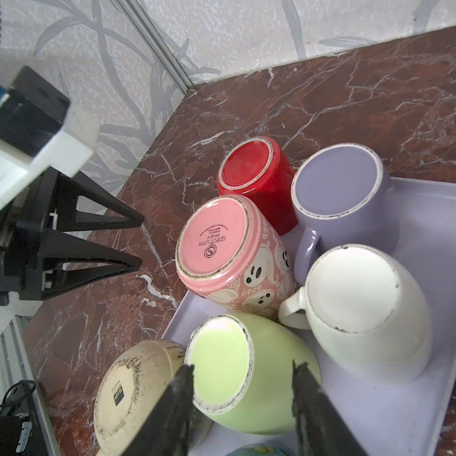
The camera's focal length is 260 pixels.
If the lavender cup located at <344, 195> drifted to the right in the image and the red cup located at <255, 171> didn't move, would the two get closer horizontally?
No
Which way, right or left, should a helper shove the handle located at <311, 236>, as seen by the camera, so the gap between it and the gripper grows?
Right
If you traced a finger across the picture starting from its right side, would it hit the lavender cup located at <344, 195> after the red cup located at <255, 171>?
No
In a top-bottom mirrored copy of this photo, which side shows the handle, left or right?
Right
